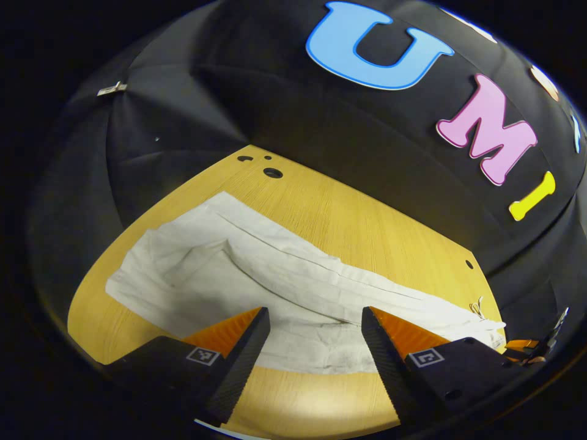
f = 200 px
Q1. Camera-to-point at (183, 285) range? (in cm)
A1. Approximately 20.6 centimetres.

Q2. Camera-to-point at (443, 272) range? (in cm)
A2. Approximately 41.7 centimetres.

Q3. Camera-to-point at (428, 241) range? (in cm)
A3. Approximately 54.2 centimetres.

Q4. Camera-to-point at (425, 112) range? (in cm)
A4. Approximately 34.2 centimetres.

